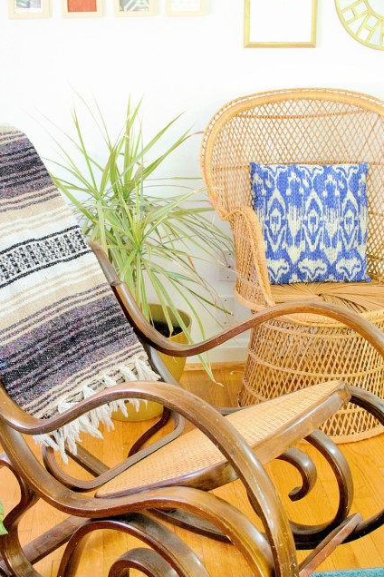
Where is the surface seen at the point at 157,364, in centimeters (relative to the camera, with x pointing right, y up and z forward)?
(-9, -19, 196)

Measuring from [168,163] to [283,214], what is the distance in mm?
538

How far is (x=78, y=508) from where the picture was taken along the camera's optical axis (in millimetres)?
1483

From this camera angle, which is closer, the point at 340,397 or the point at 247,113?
the point at 340,397

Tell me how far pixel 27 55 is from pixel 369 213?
4.38 ft

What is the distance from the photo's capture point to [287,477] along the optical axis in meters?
2.31

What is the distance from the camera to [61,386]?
175 centimetres

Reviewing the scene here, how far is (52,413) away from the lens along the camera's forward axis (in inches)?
67.8

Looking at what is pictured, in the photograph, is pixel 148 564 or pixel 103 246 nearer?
pixel 148 564

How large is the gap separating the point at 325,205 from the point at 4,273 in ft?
4.32

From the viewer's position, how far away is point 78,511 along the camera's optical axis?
1481 millimetres

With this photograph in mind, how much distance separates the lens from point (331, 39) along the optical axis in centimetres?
289

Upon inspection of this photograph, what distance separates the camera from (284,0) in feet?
9.28

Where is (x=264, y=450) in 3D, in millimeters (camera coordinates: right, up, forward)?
(133, -295, 1426)

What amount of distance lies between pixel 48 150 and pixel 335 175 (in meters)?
1.04

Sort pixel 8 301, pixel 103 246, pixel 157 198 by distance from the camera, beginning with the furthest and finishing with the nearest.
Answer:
1. pixel 157 198
2. pixel 103 246
3. pixel 8 301

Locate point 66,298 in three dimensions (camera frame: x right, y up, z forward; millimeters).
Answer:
(-294, -25, 1842)

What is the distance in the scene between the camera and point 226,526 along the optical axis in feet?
4.16

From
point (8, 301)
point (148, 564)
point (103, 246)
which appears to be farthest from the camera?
point (103, 246)

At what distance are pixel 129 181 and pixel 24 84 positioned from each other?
623 mm

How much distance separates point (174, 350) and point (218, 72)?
4.44ft

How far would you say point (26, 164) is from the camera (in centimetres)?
190
